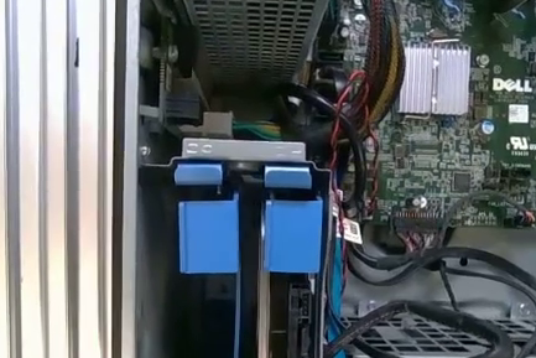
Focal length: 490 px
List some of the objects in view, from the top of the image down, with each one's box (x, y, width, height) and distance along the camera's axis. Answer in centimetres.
1. silver heatsink: [397, 42, 75, 74], 30.6 cm
2. black cable: [279, 83, 87, 126], 23.6 cm
3. black cable: [436, 190, 94, 58], 31.1 cm
4. black cable: [350, 244, 70, 27], 31.1 cm

